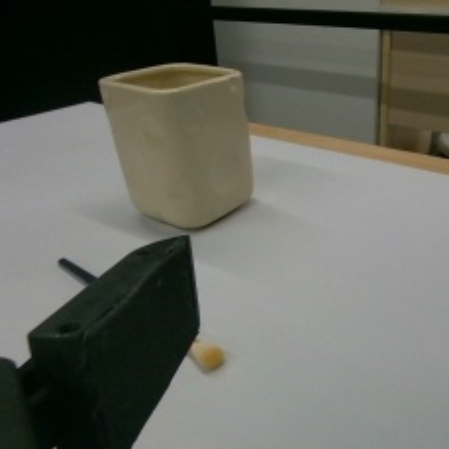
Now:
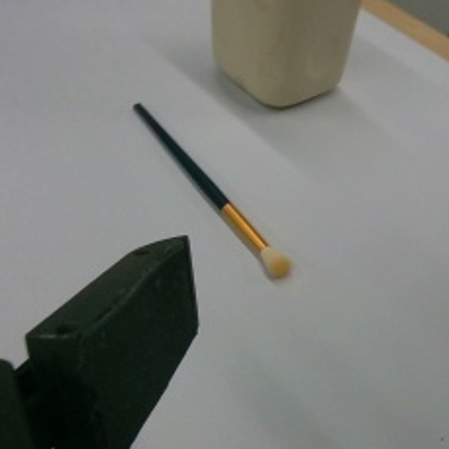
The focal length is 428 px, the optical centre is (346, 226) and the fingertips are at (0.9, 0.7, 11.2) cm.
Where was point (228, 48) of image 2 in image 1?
[142, 191]
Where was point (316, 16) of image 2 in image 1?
[207, 138]
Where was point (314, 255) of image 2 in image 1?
[249, 339]
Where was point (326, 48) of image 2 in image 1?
[226, 164]
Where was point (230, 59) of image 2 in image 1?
[146, 200]
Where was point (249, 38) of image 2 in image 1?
[154, 173]
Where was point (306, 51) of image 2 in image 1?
[208, 170]
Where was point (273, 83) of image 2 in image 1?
[185, 206]
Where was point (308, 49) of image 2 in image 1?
[209, 168]
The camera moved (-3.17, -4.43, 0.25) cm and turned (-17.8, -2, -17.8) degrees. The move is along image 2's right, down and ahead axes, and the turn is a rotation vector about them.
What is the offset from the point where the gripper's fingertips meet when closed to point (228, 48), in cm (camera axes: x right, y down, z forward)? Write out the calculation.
Match in image 1: (142, 191)
Lens distortion: small
Corrected for the turn = (142, 191) rotated by (17.8, 2, 17.8) degrees = (184, -14)
Disparity in y = -14 − 48 = -62 px
Pixels from centre = -14 − 226 = -240 px
Depth = (focal length × move down − pixels from centre × move ahead) / disparity = (428 × (-4.43) − (-240) × 0.25) / (-62) = (-1896.04 − (-60)) / (-62) = -1836.04 / (-62) = 29.6 cm
Right of the camera = (x − centre x) × depth / focal length = (228 − 346) × 29.6 / 428 = -8.2 cm
Down from the camera = (y − centre y) × depth / focal length = (48 − 226) × 29.6 / 428 = -12.3 cm
From the fingertips = (right, down, depth) − fingertips = (-8.2, -12.3, 29.6) − (0.9, 0.7, 11.2) = (-9.1, -13.0, 18.4) cm
Between the fingers? no
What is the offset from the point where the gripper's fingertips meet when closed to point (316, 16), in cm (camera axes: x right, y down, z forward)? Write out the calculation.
Match in image 1: (207, 138)
Lens distortion: small
Corrected for the turn = (207, 138) rotated by (17.8, 2, 17.8) degrees = (265, -55)
Disparity in y = -55 − 16 = -71 px
Pixels from centre = -55 − 226 = -281 px
Depth = (focal length × move down − pixels from centre × move ahead) / disparity = (428 × (-4.43) − (-281) × 0.25) / (-71) = (-1896.04 − (-70.25)) / (-71) = -1825.79 / (-71) = 25.7 cm
Right of the camera = (x − centre x) × depth / focal length = (316 − 346) × 25.7 / 428 = -1.8 cm
Down from the camera = (y − centre y) × depth / focal length = (16 − 226) × 25.7 / 428 = -12.6 cm
From the fingertips = (right, down, depth) − fingertips = (-1.8, -12.6, 25.7) − (0.9, 0.7, 11.2) = (-2.7, -13.3, 14.5) cm
Between the fingers? no
